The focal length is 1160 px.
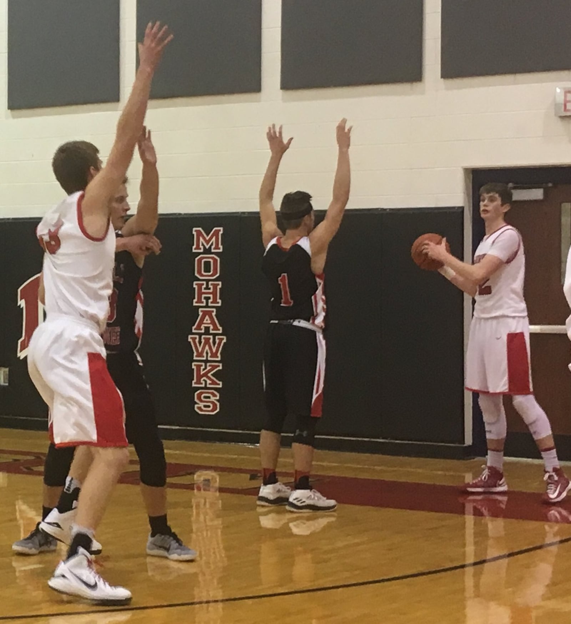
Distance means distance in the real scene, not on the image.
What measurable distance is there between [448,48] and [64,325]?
540 cm

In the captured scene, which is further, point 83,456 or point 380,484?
point 380,484

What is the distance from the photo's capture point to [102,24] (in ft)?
34.2

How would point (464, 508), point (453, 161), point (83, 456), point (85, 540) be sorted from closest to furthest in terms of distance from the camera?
point (85, 540), point (83, 456), point (464, 508), point (453, 161)

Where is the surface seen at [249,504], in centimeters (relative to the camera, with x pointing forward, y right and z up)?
(683, -21, -113)

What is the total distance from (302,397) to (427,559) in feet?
5.22

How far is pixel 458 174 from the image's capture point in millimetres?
8961

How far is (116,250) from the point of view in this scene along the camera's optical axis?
17.3 feet

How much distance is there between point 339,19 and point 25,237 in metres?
3.56

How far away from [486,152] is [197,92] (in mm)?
2636

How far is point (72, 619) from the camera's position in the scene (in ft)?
13.8

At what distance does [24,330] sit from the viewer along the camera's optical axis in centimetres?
1080

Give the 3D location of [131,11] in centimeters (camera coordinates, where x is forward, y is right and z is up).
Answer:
(1033, -137, 266)

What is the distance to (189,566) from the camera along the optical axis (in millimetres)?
5113

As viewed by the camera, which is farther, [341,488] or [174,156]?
[174,156]

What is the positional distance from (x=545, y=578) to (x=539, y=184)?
444 cm

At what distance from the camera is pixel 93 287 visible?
4.51 m

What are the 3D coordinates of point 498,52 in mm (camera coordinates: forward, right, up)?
(8812, 1612, 1962)

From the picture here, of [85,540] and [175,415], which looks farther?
[175,415]

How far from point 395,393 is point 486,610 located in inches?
192

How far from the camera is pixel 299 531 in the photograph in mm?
6004

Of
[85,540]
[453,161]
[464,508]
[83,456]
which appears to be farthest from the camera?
[453,161]

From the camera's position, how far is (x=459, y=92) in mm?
8984
